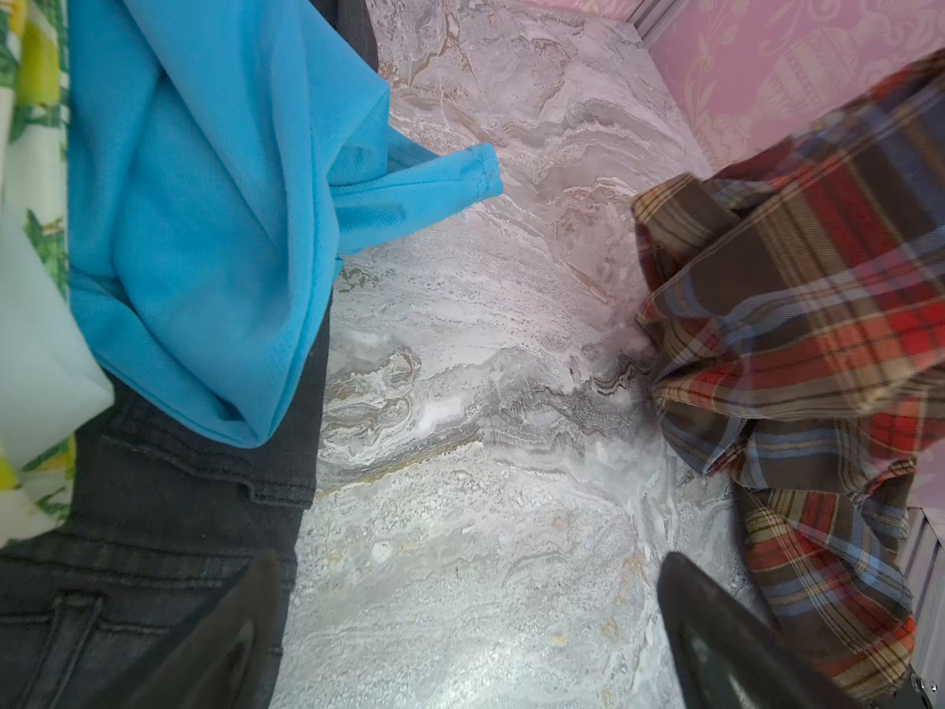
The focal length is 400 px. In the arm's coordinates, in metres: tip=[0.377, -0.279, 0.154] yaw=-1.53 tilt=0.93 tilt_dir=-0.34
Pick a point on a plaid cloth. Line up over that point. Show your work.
Plaid cloth: pixel (858, 276)
Going straight down, the gripper lands at: (346, 544)
Offset right in the picture ≈ 0.195 m
Offset up in the picture ≈ 0.110 m
Picture right, in the arm's axes = (cos(yaw), sin(yaw)) = (cos(-1.53), sin(-1.53)) = (0.041, -0.999)
Picture up, in the arm's axes = (-sin(yaw), cos(yaw)) = (0.999, 0.041)
Move = offset right · picture right + offset up · picture up = 0.195 · (0.041, -0.999) + 0.110 · (0.999, 0.041) = (0.118, -0.190) m
New position = tip + move = (0.377, -0.279) + (0.118, -0.190) = (0.495, -0.469) m
Distance to move = √(0.118² + (-0.190)²) = 0.224 m
Lined up before moving (within 0.02 m)? 0.224 ≥ 0.02, so no
